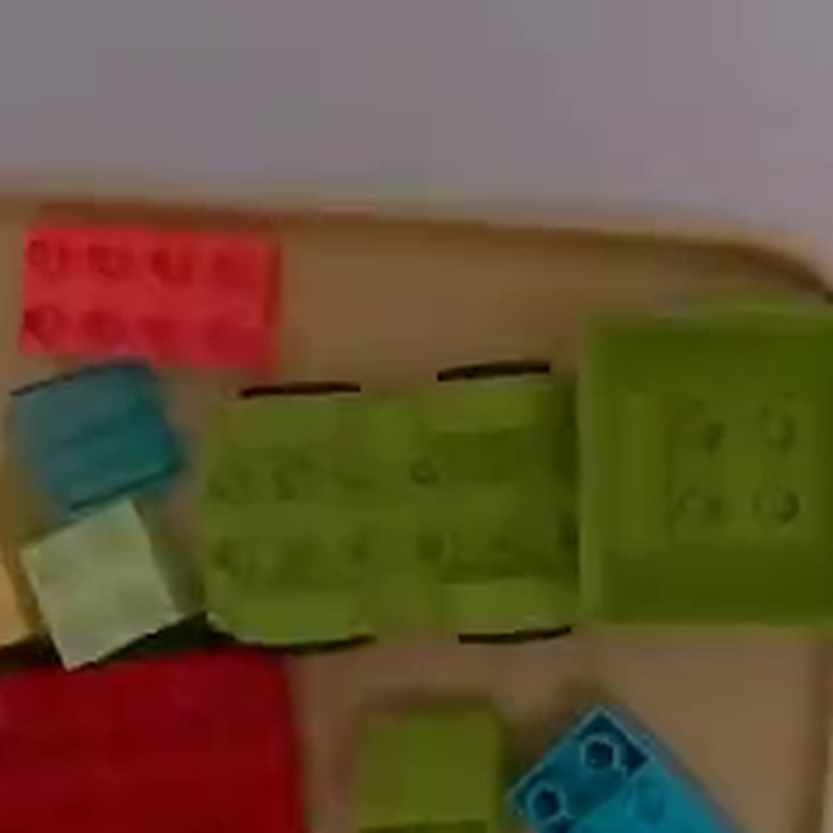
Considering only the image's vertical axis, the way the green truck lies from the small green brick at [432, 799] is up.
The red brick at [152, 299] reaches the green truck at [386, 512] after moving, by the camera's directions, 2.4 inches to the right, 2.0 inches down and 0.9 inches back.
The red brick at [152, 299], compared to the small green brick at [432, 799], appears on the left side in the image.
